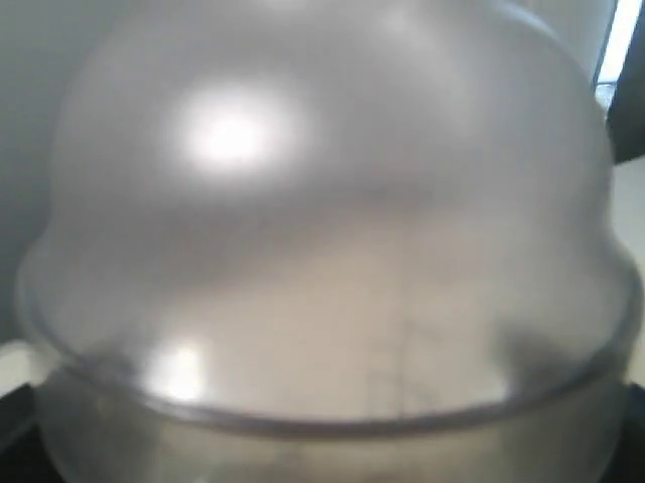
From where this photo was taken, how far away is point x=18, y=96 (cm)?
About 71.5 centimeters.
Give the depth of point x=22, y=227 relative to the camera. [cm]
About 79.4 centimeters.
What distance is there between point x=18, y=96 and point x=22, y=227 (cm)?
About 21.0 centimeters.
